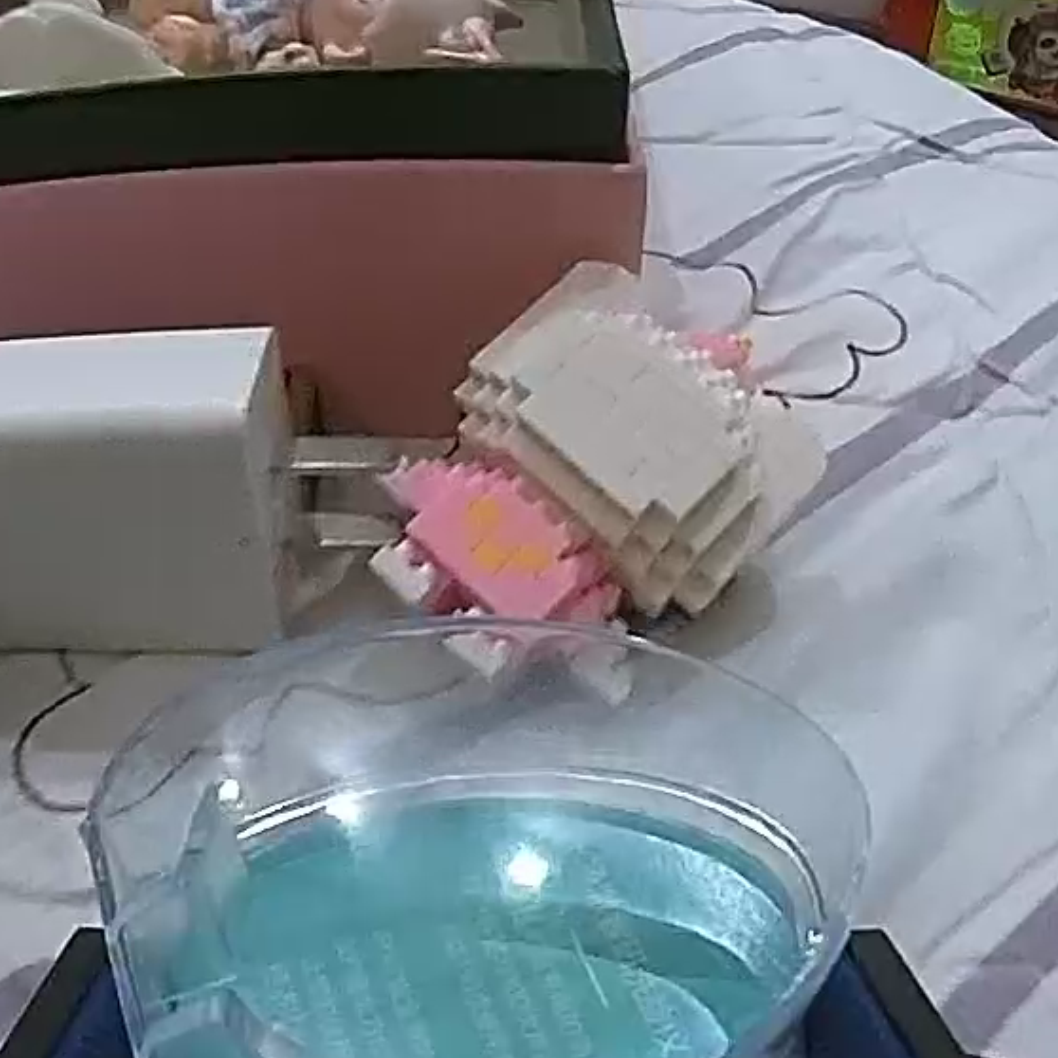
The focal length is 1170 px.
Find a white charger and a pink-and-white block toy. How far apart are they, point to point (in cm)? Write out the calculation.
White charger: at (99, 486), depth ≈ 13.2 cm
Pink-and-white block toy: at (611, 476), depth ≈ 13.4 cm
Difference across the image ≈ 6.0 cm
Depth difference = 13.4 - 13.2 = 0.2 cm
Straight-line distance = √(difference across the image² + depth difference²) = √(6.0² + 0.2²) = 6.0 cm
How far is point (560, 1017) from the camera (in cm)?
10.3
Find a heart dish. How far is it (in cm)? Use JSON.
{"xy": [478, 950], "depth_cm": 10.7}
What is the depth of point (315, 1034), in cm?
10.4
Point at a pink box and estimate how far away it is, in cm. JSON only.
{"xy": [118, 230], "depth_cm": 15.2}
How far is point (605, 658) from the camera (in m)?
0.127
